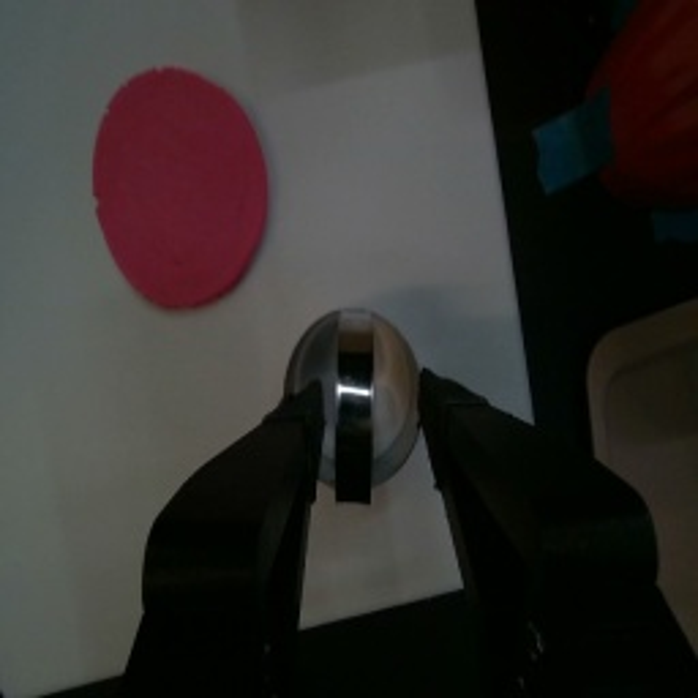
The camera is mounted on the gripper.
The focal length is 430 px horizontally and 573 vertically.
To grasp the pink dough disc, what opening width is needed in cm?
7.9
